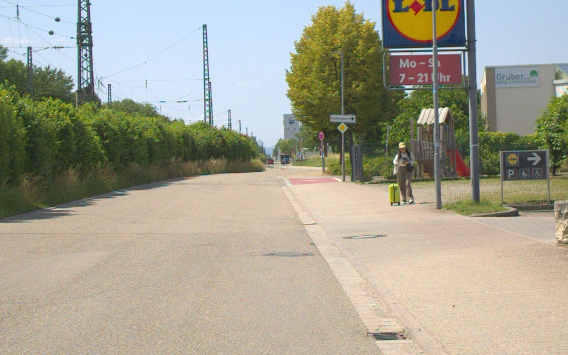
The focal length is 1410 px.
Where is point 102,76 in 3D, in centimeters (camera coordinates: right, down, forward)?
(-964, -530, 7478)

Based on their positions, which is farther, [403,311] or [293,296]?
[293,296]

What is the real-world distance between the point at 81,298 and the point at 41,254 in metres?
7.11

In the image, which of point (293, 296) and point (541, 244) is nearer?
point (293, 296)

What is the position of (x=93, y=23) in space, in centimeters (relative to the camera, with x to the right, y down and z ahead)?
(-1017, -817, 7518)

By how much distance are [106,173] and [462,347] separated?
46852 mm

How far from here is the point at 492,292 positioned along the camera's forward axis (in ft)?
50.7

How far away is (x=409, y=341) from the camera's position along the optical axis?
12145 mm

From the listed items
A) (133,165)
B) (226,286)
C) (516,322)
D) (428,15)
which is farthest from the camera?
(133,165)

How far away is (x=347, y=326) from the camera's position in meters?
13.2

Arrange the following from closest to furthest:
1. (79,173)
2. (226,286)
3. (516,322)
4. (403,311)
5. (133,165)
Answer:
1. (516,322)
2. (403,311)
3. (226,286)
4. (79,173)
5. (133,165)

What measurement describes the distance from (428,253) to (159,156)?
5566 centimetres

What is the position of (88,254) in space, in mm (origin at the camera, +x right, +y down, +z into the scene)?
(-3147, 1237, 22686)

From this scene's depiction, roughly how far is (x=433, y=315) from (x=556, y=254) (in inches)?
269

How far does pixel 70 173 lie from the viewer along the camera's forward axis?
49924 mm

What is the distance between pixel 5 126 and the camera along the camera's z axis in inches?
1374

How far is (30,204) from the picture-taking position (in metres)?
35.0

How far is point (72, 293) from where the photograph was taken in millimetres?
16279

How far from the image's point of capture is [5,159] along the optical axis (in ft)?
114

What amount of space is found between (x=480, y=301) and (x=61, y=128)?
34522 millimetres

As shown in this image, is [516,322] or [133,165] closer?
[516,322]

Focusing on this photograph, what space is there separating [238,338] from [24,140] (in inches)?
1052

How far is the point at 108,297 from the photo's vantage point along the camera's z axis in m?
15.8
